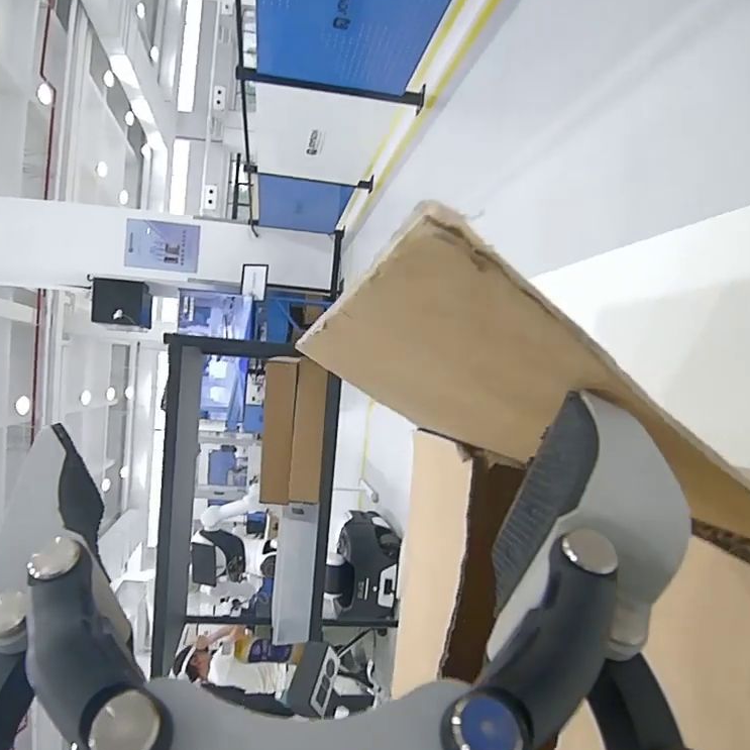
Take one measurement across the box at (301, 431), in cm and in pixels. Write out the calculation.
Actual size ≈ 12.1 cm
Endpoints: (264, 430), (323, 433)
Apparent size = √((323 - 264)² + (433 - 430)²) = 59 px
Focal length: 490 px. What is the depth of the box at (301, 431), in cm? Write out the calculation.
Depth = focal length · actual size / apparent size = 490 · 12.1 / 59 = 100.5 cm
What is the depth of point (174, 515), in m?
0.96
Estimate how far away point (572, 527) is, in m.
0.08
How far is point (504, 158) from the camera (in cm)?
184.2
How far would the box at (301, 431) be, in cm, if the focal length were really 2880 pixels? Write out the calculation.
Depth = focal length · actual size / apparent size = 2880 · 12.1 / 59 = 590.6 cm
